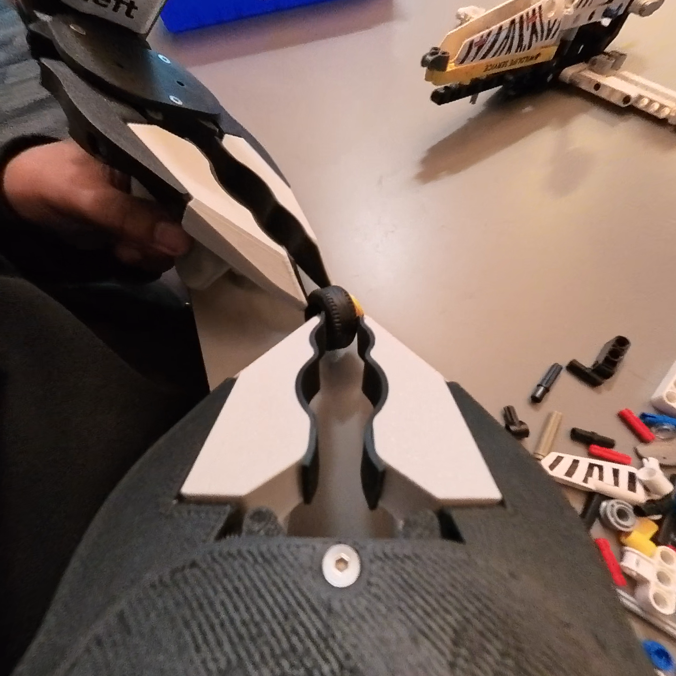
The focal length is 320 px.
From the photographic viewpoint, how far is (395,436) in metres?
0.075

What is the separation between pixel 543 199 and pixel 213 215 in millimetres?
208

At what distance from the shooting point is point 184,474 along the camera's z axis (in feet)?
0.222

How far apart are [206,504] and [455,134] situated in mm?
293

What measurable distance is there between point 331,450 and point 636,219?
0.759ft

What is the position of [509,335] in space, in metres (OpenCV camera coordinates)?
(0.094, -0.001, 0.172)

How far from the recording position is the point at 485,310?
18.0 centimetres

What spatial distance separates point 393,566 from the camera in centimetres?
4.9

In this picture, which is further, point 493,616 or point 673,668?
point 673,668

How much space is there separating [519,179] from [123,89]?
0.761 ft

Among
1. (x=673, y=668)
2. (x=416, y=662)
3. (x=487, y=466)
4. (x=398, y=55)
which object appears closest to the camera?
(x=416, y=662)

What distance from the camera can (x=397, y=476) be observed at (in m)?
0.067

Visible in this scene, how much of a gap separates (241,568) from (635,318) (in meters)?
0.215

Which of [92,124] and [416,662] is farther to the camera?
[92,124]

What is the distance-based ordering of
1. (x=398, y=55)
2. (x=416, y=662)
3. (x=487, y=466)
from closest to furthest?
(x=416, y=662) < (x=487, y=466) < (x=398, y=55)

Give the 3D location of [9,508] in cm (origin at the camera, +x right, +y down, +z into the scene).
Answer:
(-12.2, 6.4, 11.9)

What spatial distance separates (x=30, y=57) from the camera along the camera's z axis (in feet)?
7.159

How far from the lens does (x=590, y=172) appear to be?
216 millimetres

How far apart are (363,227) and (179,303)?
0.136 m

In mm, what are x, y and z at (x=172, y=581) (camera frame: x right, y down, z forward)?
(-25, 37, 48)

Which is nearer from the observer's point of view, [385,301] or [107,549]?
[107,549]

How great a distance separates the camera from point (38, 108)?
186.6 centimetres

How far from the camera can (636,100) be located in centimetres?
23.2
